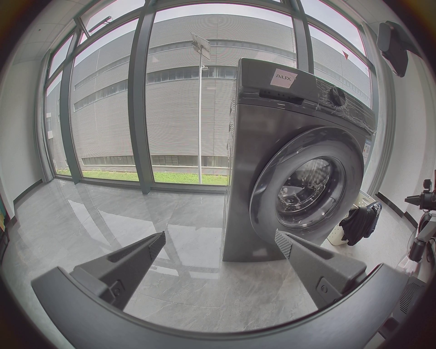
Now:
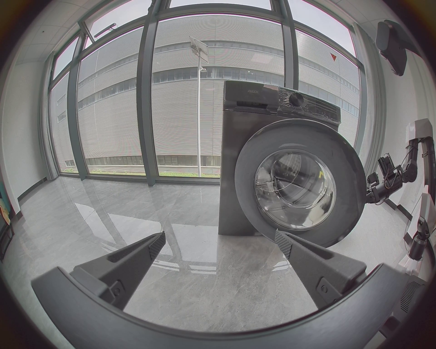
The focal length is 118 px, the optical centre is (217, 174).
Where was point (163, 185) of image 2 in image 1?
[159, 192]
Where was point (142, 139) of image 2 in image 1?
[135, 141]
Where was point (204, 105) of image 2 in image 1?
[205, 105]
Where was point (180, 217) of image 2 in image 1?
[177, 235]
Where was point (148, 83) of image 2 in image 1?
[141, 80]
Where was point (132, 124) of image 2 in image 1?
[125, 124]
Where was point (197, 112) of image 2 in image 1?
[198, 112]
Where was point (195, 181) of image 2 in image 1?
[195, 189]
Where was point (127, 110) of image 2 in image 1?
[119, 108]
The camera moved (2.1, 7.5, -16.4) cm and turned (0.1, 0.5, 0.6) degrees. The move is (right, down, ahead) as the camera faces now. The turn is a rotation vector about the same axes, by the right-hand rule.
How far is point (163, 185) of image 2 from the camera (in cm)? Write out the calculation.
Match in image 1: (159, 192)
Lens distortion: small
With the camera's turn undone = (159, 192) rotated by (-0.1, -0.5, -0.6) degrees = (158, 193)
Shift in y = 193 - 185 = 8 px, too small to triangulate
Depth ≈ 131.6 cm
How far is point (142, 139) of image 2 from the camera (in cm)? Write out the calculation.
Match in image 1: (135, 141)
Lens distortion: too large to triangulate
Depth ≈ 105.5 cm
